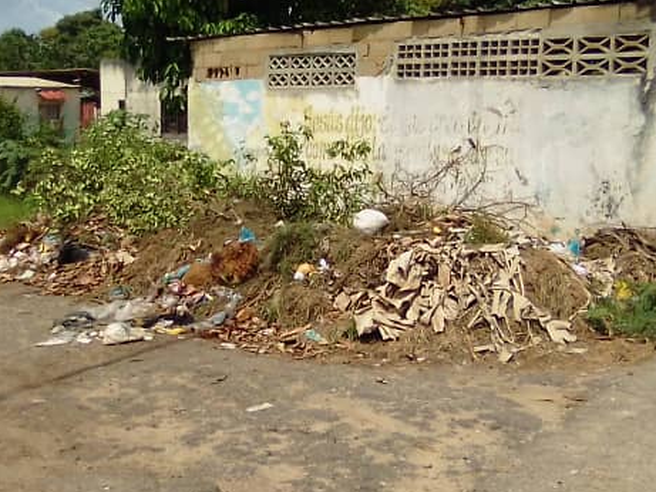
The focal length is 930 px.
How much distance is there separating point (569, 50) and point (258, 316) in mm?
4498

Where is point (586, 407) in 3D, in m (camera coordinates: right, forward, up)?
(1.59, 5.95, -1.00)

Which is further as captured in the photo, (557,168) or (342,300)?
(557,168)

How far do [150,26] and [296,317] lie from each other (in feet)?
28.2

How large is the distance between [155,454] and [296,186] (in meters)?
5.23

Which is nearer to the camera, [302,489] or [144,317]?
[302,489]

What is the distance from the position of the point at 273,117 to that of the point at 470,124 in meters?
3.05

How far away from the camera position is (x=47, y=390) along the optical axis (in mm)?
6178

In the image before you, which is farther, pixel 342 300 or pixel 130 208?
pixel 130 208

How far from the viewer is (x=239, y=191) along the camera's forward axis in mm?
10124

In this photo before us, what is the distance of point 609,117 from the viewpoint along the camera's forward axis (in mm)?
9679

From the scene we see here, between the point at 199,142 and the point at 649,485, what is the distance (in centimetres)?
994

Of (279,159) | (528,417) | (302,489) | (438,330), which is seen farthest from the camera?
(279,159)

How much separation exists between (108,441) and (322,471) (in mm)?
1277

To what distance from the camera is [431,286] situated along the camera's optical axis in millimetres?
7651

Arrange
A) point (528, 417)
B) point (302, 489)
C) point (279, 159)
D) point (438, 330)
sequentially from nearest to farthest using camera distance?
point (302, 489) < point (528, 417) < point (438, 330) < point (279, 159)

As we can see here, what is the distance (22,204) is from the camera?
1359cm

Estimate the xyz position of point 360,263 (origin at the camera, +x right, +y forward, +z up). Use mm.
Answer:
(275, 8092, -152)

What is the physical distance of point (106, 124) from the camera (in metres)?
11.8

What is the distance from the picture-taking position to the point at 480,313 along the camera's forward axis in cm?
743

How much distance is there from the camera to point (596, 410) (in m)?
5.90

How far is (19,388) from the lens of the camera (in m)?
6.20

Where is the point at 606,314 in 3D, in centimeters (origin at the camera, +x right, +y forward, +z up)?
(217, 752, -54)
